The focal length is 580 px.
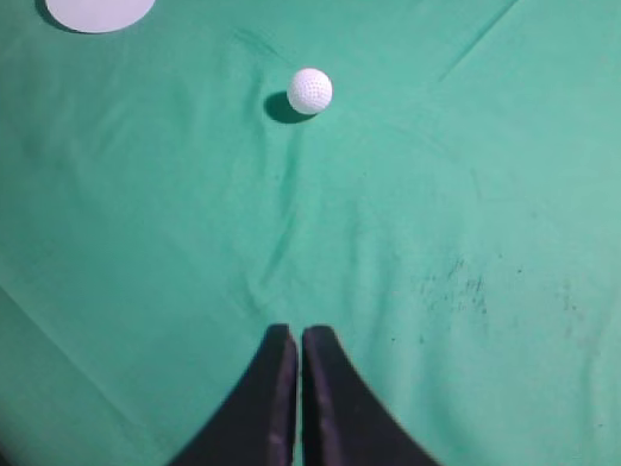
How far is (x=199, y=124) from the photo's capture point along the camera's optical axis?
1.726ft

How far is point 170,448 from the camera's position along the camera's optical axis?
1.263ft

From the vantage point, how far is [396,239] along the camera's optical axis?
0.46 meters

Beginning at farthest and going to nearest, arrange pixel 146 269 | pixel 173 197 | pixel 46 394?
1. pixel 173 197
2. pixel 146 269
3. pixel 46 394

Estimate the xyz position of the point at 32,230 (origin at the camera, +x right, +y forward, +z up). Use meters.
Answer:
(-0.227, 0.476, 0.003)

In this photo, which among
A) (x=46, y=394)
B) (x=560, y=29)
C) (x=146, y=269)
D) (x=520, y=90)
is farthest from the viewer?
(x=560, y=29)

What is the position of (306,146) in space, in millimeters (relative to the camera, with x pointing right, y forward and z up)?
(-4, 506, 76)

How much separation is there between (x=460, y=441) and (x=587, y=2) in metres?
0.45

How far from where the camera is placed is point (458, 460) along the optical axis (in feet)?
1.23

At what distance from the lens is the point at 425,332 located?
417 millimetres

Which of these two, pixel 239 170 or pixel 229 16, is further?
pixel 229 16

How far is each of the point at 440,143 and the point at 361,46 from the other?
139 millimetres

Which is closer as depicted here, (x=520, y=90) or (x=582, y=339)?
(x=582, y=339)

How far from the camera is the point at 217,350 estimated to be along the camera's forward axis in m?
0.42

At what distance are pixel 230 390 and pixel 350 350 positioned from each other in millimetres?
86

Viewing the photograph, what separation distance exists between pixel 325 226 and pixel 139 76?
25.2 centimetres

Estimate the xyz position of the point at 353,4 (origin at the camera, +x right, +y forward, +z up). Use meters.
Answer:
(0.046, 0.599, 0.240)

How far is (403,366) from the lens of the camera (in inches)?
15.94

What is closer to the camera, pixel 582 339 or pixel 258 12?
pixel 582 339

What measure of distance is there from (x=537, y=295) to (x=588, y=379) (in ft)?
0.21

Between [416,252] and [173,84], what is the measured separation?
285 millimetres

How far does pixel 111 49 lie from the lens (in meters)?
0.58

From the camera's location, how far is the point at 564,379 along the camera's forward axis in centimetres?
39.6
